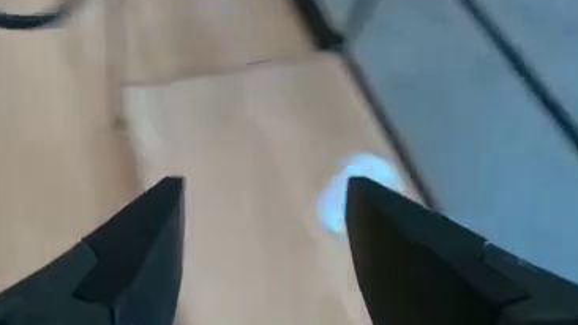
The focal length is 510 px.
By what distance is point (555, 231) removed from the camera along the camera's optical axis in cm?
160.4

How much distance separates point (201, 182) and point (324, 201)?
8.9 centimetres

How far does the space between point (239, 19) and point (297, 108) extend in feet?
0.501

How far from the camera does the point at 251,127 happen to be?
1.295 feet

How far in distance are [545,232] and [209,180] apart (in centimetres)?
147.0

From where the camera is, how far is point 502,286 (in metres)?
0.067

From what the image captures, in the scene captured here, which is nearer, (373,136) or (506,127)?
(373,136)

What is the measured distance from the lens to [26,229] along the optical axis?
1.166 ft

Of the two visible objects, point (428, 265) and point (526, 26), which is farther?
point (526, 26)

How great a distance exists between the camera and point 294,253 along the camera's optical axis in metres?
0.352

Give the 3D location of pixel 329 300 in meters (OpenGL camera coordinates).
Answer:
(0.024, -0.088, -0.342)

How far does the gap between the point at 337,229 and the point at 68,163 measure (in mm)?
214

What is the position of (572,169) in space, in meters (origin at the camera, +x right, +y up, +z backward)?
(0.887, -0.016, -1.747)

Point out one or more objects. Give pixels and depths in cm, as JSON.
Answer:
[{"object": "white bottle", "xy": [334, 209], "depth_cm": 36.5}]

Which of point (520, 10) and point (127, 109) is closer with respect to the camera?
point (127, 109)

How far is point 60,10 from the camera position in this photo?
0.461 meters

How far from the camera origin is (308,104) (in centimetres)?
41.9

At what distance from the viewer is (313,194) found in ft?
1.240
